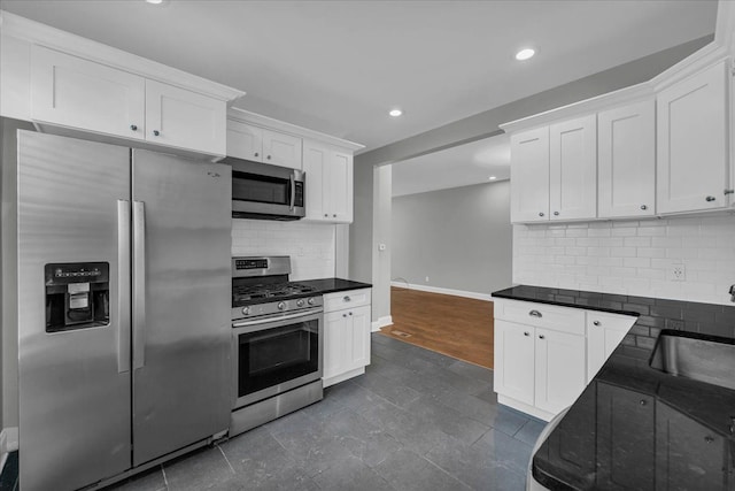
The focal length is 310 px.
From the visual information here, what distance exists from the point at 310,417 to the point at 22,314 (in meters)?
1.84

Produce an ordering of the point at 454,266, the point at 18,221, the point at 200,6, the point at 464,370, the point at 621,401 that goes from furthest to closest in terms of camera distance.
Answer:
the point at 454,266 → the point at 464,370 → the point at 200,6 → the point at 18,221 → the point at 621,401

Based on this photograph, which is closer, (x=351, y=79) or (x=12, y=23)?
(x=12, y=23)

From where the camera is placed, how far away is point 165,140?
205 centimetres

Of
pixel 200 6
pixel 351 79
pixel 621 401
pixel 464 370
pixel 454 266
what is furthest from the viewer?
pixel 454 266

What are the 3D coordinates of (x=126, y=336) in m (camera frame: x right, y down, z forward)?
(-1.34, 0.50, 1.74)

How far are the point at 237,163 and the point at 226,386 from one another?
5.42 feet

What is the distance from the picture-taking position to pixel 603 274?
2535 millimetres

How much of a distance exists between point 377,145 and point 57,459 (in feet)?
13.8

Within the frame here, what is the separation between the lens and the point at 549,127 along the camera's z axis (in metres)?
2.58

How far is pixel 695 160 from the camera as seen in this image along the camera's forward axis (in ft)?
6.07

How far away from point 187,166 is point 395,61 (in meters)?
1.69

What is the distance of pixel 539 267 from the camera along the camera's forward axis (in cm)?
289

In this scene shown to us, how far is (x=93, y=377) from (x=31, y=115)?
144cm

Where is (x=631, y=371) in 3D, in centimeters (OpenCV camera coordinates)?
(78, 37, 92)

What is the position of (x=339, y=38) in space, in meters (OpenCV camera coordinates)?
(-0.19, -1.42, 2.14)

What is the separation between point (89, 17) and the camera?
76.0 inches

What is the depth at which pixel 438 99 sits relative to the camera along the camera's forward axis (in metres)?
3.02

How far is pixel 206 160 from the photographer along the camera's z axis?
2.38 metres

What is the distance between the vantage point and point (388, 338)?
4.36m

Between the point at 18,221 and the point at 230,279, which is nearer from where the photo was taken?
the point at 18,221

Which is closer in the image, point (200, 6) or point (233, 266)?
point (200, 6)

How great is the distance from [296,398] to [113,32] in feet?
9.54
